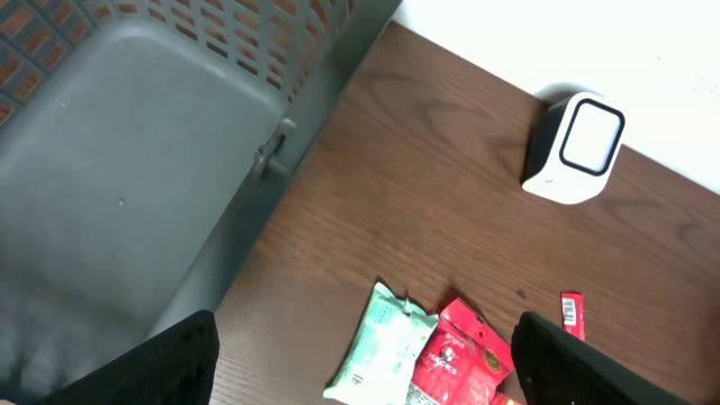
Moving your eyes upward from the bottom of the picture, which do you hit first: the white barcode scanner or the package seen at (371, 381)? the package
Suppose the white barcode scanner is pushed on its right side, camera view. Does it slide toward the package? yes
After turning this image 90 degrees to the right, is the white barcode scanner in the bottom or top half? bottom
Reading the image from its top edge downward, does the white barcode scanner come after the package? no
